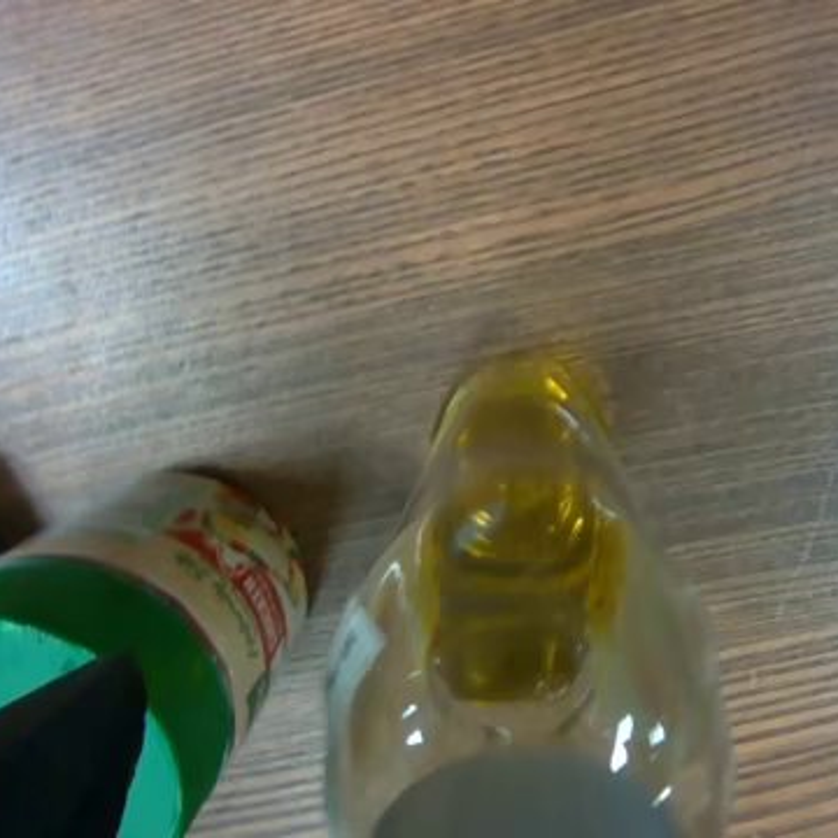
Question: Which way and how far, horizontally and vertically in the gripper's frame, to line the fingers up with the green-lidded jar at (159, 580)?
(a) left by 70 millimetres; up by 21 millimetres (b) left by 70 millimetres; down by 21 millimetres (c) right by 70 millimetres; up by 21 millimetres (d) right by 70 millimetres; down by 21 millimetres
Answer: (b)

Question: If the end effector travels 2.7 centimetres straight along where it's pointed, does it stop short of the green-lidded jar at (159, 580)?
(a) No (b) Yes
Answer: (b)

